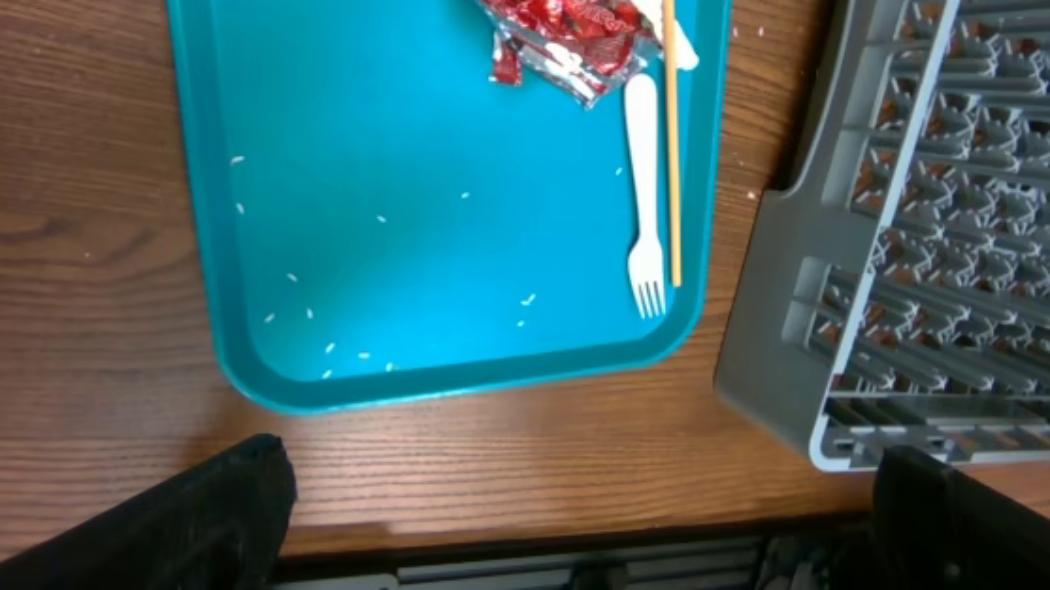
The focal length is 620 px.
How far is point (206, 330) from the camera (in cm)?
33.4
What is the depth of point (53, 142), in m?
0.287
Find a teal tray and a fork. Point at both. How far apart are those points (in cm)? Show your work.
Teal tray: pixel (370, 313), depth ≈ 35.9 cm
Fork: pixel (647, 278), depth ≈ 41.8 cm
Difference across the image ≈ 17.0 cm
Depth difference = 41.8 - 35.9 = 5.9 cm
Distance = √(difference across the image² + depth difference²) = √(17.0² + 5.9²) = 18.0 cm
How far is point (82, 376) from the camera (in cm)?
31.7
